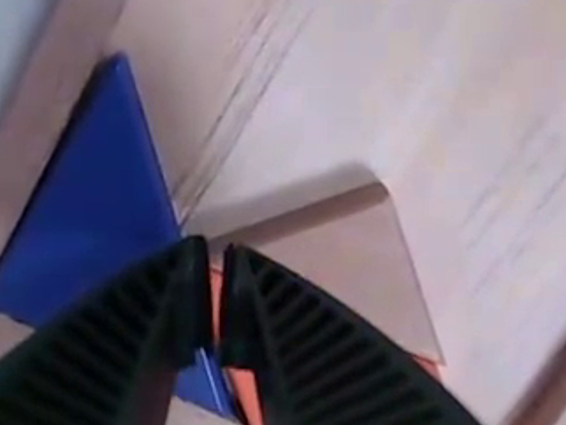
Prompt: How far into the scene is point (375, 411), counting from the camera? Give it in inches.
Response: It's 3.7 inches away.

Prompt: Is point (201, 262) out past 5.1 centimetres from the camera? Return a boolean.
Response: true

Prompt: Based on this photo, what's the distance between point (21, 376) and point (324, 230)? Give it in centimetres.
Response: I'd say 6.1 centimetres.

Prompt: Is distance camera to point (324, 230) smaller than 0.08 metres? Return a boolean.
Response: false

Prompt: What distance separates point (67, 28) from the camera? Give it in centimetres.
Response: 12.9 centimetres or so.

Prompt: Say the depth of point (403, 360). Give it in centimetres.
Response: Looks like 10.2 centimetres.

